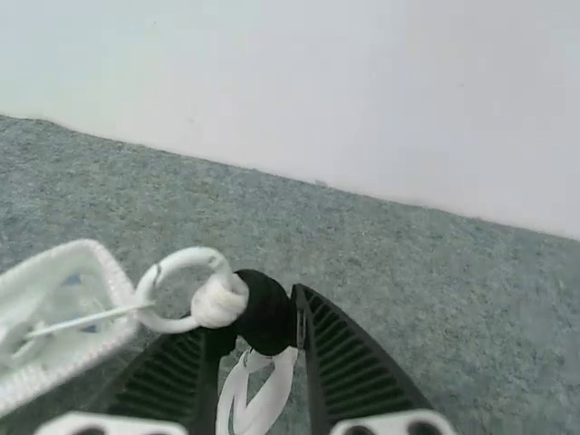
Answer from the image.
The distance from the camera to pixel (171, 24) comes out to 31.9 cm.
The distance from the camera to pixel (308, 211) comes out to 36.8 cm.
The distance from the camera to pixel (467, 192) comes out to 39.2 cm.
The distance from the camera to pixel (444, 189) comes out to 39.3 cm.
The distance from the camera to pixel (471, 225) comes out to 38.2 cm.
The distance from the camera to pixel (346, 137) comes out to 37.0 cm.
From the lens, pixel (344, 133) is about 36.7 cm away.
